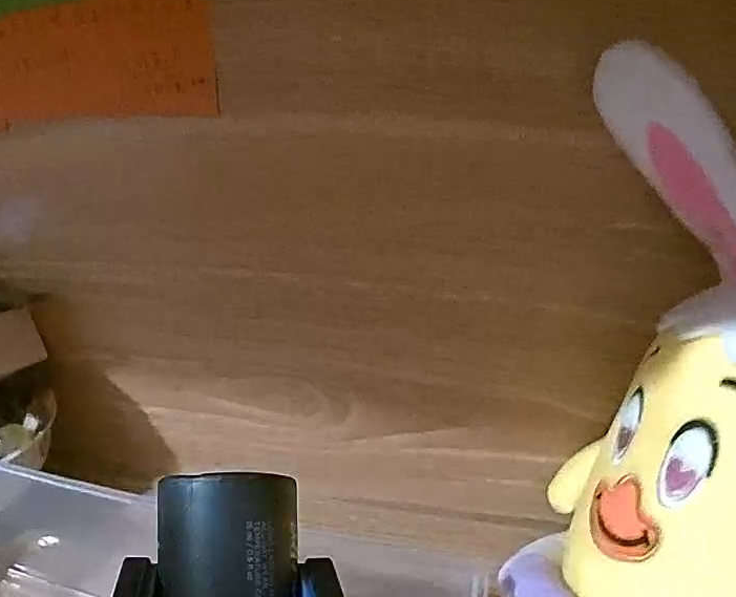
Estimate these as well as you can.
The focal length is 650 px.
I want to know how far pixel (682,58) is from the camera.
It's about 9.8 inches away.

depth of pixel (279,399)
Estimated at 13.6 inches.

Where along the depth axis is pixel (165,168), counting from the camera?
Approximately 12.0 inches.

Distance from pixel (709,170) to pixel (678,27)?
Around 2.6 inches, point to point.

